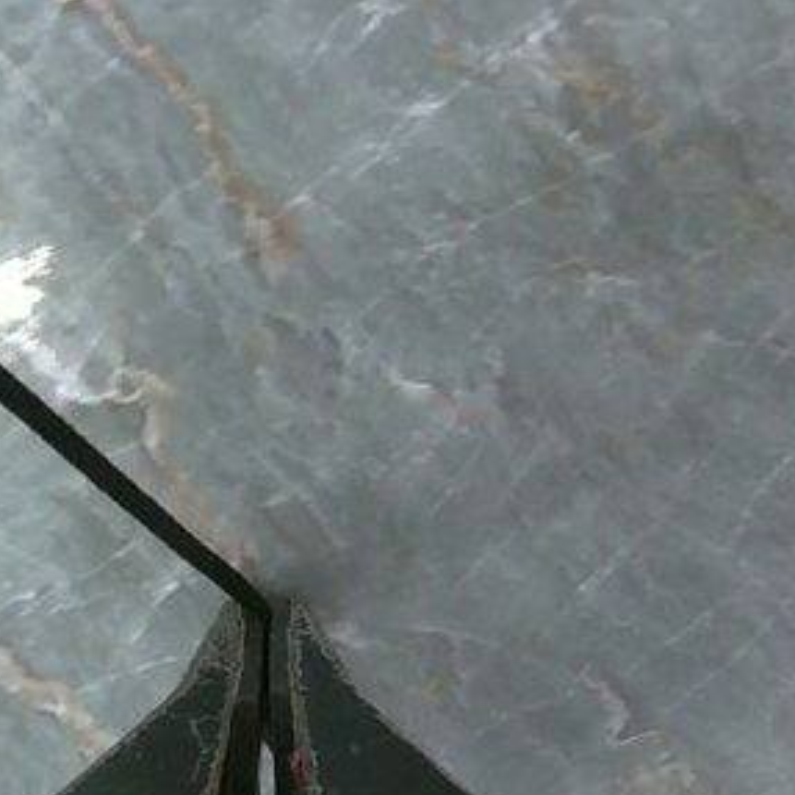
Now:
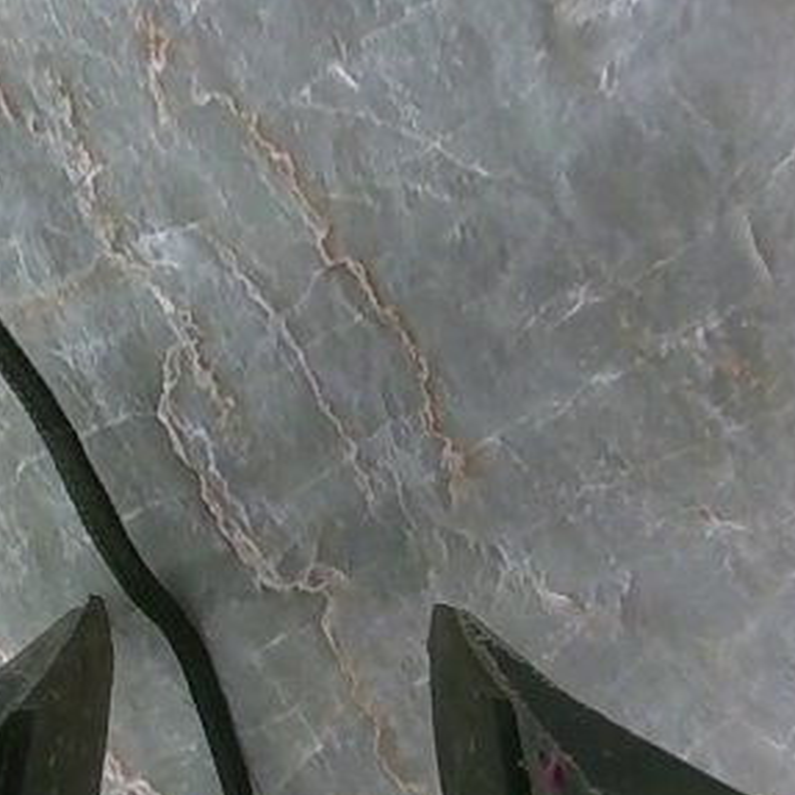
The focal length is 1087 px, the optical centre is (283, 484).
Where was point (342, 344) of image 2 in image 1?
[100, 99]
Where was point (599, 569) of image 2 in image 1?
[462, 348]
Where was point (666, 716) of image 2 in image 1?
[576, 523]
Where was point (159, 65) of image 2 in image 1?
out of view
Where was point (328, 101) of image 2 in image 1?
out of view
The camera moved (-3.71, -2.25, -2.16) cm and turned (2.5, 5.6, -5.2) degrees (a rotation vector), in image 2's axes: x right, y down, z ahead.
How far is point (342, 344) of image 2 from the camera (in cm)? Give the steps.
Match in image 1: (100, 99)
Lens distortion: small
With the camera's turn undone = (100, 99) rotated by (-2.5, -5.6, 5.2) degrees = (26, 125)
Disparity in x = 26 - 342 = -316 px
Pixels from centre = 26 - 283 = -257 px
Depth = (focal length × move right - pixels from centre × move ahead) / disparity = (1087 × (-3.71) - (-257) × (-2.16)) / (-316) = (-4032.77 - 555.12) / (-316) = -4587.89 / (-316) = 14.5 cm
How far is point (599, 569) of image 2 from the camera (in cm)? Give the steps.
Match in image 1: (462, 348)
Lens distortion: small
With the camera's turn undone = (462, 348) rotated by (-2.5, -5.6, 5.2) degrees = (363, 409)
Disparity in x = 363 - 599 = -236 px
Pixels from centre = 363 - 283 = 80 px
Depth = (focal length × move right - pixels from centre × move ahead) / disparity = (1087 × (-3.71) - 80 × (-2.16)) / (-236) = (-4032.77 - (-172.8)) / (-236) = -3859.97 / (-236) = 16.4 cm
